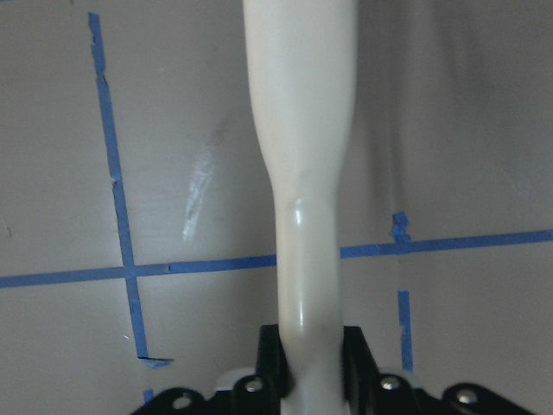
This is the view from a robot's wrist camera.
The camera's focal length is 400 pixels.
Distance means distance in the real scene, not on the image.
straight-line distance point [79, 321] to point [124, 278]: 5.9 centimeters
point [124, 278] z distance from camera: 35.9 centimeters
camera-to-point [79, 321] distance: 36.4 centimeters
